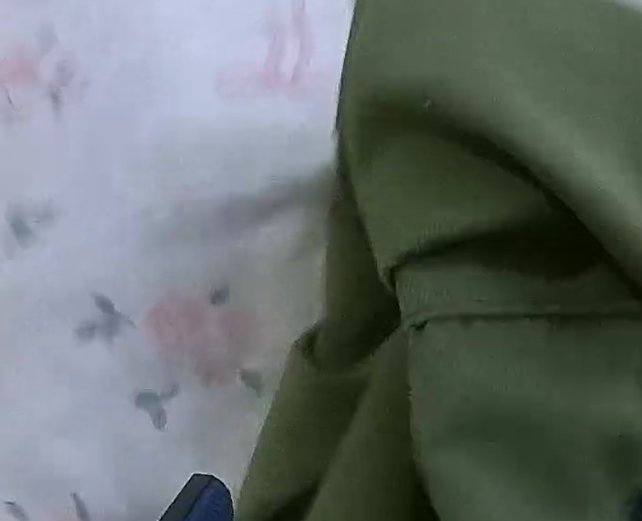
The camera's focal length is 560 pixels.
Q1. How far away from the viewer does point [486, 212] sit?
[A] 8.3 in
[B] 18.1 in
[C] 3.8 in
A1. [C]

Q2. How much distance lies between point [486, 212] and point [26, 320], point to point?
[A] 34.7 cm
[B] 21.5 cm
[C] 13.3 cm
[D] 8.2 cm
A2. [C]

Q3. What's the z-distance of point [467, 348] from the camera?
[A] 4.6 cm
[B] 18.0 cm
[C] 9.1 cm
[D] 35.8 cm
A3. [C]

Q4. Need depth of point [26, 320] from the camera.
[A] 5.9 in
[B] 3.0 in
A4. [A]

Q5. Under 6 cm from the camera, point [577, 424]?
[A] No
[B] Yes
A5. [A]

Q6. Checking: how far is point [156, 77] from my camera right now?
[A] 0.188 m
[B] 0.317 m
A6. [A]

